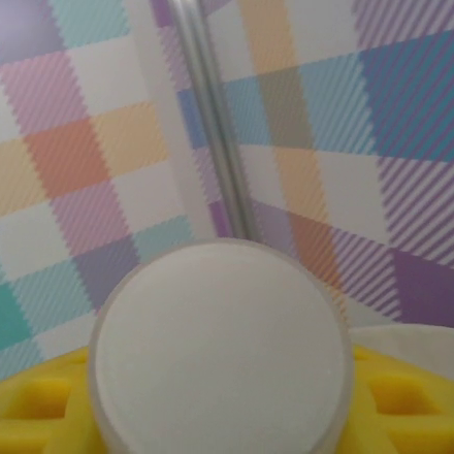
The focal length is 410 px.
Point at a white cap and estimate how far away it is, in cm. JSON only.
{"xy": [220, 350], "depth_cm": 5.8}
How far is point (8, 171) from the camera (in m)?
0.517
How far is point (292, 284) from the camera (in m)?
0.064
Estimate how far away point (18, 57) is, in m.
0.498
